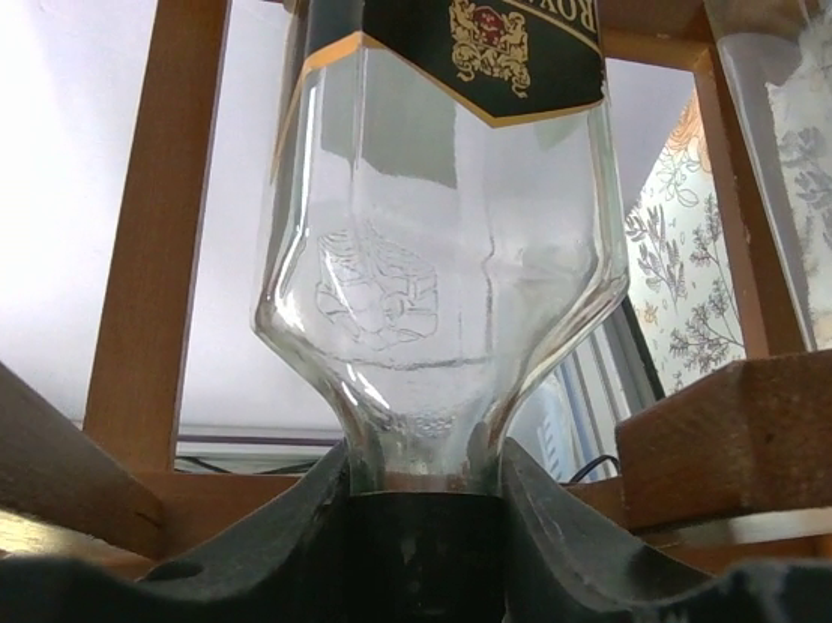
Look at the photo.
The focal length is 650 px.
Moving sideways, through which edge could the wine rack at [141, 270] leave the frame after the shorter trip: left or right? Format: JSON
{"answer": "left"}
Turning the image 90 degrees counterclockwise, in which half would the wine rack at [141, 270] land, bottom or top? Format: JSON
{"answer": "bottom"}
